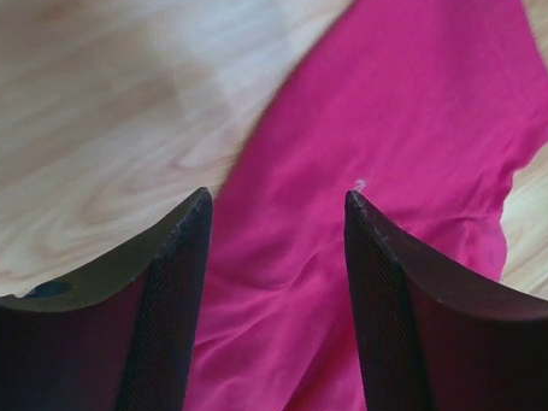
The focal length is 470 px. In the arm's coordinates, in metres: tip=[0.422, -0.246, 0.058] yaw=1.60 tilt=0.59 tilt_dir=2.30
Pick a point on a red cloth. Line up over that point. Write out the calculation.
Red cloth: pixel (425, 95)
Where the gripper would land: (228, 147)
Error right in the picture ≈ 0.097 m
Error up in the picture ≈ 0.003 m
Picture right, in the arm's axes = (cos(yaw), sin(yaw)) = (cos(1.60), sin(1.60)) = (-0.029, 1.000)
Picture up, in the arm's axes = (-sin(yaw), cos(yaw)) = (-1.000, -0.029)
Move = error right · picture right + error up · picture up = 0.097 · (-0.029, 1.000) + 0.003 · (-1.000, -0.029) = (-0.006, 0.097) m
Target = tip + move = (0.422, -0.246) + (-0.006, 0.097) = (0.416, -0.149) m
Distance to move = √((-0.006)² + 0.097²) = 0.097 m
Already lined up (within 0.02 m)? 0.097 ≥ 0.02, so no
